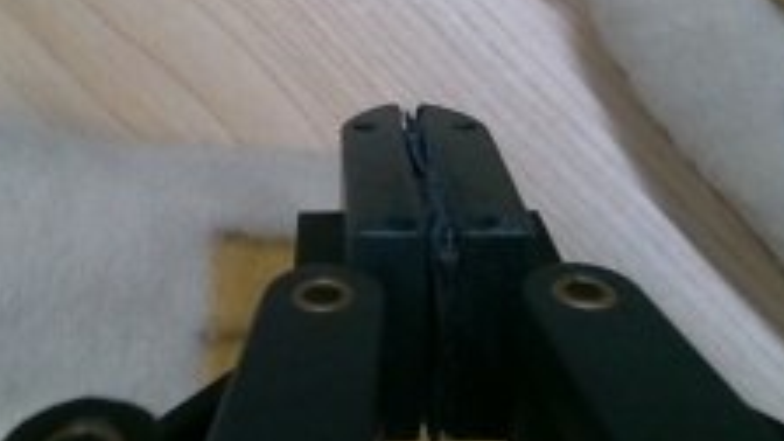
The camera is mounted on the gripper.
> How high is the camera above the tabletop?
15.8 centimetres
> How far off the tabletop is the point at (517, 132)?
0.0 centimetres
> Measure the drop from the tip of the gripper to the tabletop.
4.8 centimetres
